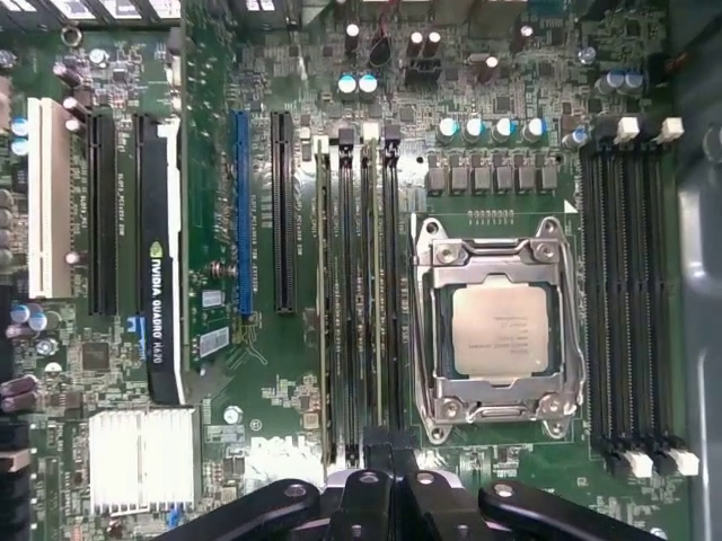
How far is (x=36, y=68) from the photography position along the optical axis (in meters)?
0.204

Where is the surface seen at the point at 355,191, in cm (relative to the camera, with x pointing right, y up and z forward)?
(-0.1, 3.9, 20.5)

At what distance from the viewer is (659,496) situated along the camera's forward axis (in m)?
0.207

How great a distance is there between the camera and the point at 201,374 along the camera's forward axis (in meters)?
0.149

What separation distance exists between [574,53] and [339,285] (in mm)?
159

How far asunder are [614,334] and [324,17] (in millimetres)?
201

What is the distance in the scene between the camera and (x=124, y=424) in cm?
19.2

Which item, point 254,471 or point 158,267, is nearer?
point 158,267

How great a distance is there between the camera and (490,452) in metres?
0.205

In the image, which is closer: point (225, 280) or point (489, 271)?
point (225, 280)

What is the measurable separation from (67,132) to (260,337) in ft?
0.413

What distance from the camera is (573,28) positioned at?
213 millimetres

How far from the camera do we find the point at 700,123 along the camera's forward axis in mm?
199

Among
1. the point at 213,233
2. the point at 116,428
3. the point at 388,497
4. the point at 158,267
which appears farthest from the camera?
the point at 116,428

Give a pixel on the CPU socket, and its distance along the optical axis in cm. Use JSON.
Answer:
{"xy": [498, 328], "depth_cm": 20.0}

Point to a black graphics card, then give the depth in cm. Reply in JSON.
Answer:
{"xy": [158, 272], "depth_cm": 13.4}

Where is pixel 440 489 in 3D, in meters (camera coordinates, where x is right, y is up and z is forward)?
(0.020, -0.052, 0.109)

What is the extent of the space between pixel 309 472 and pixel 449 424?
0.067 m

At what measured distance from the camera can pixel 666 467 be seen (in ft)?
0.629
